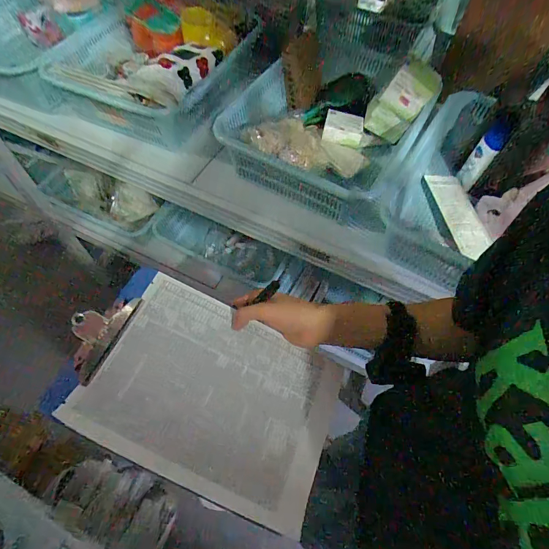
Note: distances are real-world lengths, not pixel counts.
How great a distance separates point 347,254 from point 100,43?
2.071 feet

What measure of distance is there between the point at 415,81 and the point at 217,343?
0.563 meters

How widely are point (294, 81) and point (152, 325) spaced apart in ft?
1.682

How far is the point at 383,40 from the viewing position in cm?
63.0

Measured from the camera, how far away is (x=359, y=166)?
706mm

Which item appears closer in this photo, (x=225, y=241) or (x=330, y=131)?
(x=330, y=131)

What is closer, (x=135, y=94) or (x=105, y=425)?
(x=105, y=425)

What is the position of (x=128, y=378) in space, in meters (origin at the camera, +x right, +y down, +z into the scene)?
(-0.175, 0.126, 0.416)

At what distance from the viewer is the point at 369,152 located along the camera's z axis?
0.705 m

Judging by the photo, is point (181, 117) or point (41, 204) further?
point (41, 204)

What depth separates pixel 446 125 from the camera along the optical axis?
2.064ft

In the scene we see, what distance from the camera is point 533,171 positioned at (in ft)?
2.017

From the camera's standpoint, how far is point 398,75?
23.33 inches

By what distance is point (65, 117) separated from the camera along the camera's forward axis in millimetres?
673

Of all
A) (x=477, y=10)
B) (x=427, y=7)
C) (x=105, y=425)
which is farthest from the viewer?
(x=427, y=7)

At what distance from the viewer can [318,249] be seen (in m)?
0.621

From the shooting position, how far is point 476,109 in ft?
2.032

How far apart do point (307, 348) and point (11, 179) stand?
1.079 metres

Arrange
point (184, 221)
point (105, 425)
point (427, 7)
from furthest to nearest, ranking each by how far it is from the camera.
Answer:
point (184, 221) → point (427, 7) → point (105, 425)

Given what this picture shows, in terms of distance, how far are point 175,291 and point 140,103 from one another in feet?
1.133

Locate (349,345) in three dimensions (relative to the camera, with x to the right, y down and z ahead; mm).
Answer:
(99, 93, 453)

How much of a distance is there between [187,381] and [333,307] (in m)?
0.207

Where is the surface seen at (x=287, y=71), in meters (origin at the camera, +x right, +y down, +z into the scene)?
(0.024, -0.367, 0.625)
